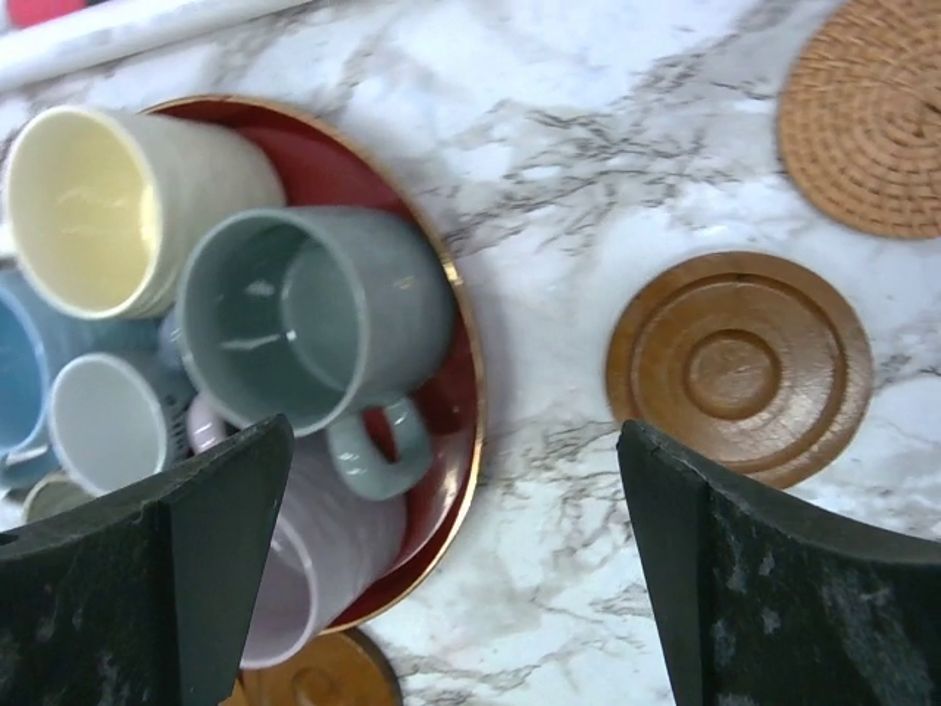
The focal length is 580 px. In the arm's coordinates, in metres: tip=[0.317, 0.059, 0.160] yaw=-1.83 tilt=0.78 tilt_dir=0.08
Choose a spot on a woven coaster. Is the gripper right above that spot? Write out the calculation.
Woven coaster: at (860, 102)
Spot straight below the gripper: (556, 355)
Error right in the picture ≈ 0.121 m
Error up in the picture ≈ 0.105 m
Picture right, in the arm's axes = (cos(yaw), sin(yaw)) = (cos(-1.83), sin(-1.83)) = (-0.256, -0.967)
Picture up, in the arm's axes = (-sin(yaw), cos(yaw)) = (0.967, -0.256)
Move = error right * picture right + error up * picture up = 0.121 * (-0.256, -0.967) + 0.105 * (0.967, -0.256) = (0.071, -0.144) m
Target = tip + move = (0.317, 0.059) + (0.071, -0.144) = (0.388, -0.085) m
Distance to move = sqrt(0.071^2 + (-0.144)^2) = 0.161 m
Lined up (within 0.02 m)? 0.161 >= 0.02, so no
